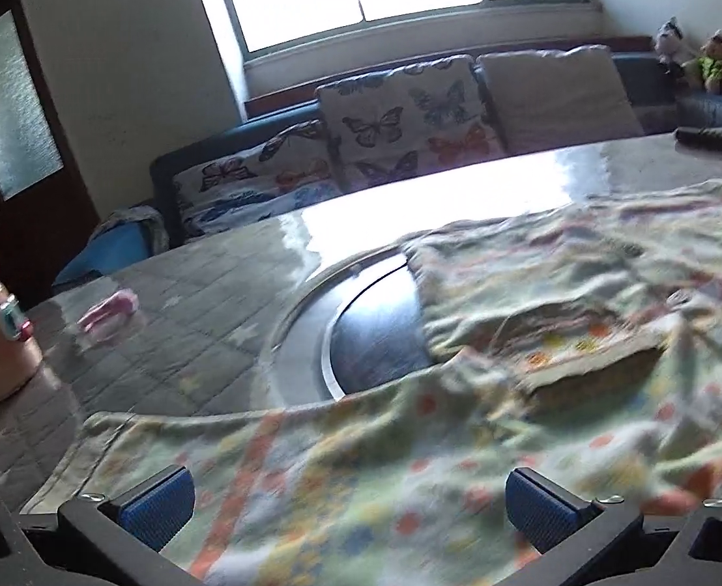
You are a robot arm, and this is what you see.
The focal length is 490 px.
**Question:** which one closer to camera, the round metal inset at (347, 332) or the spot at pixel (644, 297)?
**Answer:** That's the spot at pixel (644, 297).

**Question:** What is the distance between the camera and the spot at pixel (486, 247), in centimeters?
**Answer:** About 37.2 cm.

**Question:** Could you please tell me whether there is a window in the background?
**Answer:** Yes, there is.

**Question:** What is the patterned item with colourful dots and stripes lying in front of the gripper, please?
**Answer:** A piece of cloth

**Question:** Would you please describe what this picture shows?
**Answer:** A gripper with two blue-padded jaws is over a table with a crumpled, colourful cloth on it, and a sofa with butterfly-patterned cushions stands behind.

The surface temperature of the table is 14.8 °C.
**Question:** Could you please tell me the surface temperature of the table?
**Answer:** 14.8 °C

